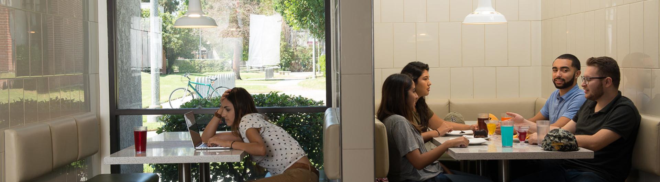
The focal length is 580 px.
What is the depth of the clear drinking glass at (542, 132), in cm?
302.5
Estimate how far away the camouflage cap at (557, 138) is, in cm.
287.3
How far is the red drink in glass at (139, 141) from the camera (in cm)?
321.7
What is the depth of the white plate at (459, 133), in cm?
371.3
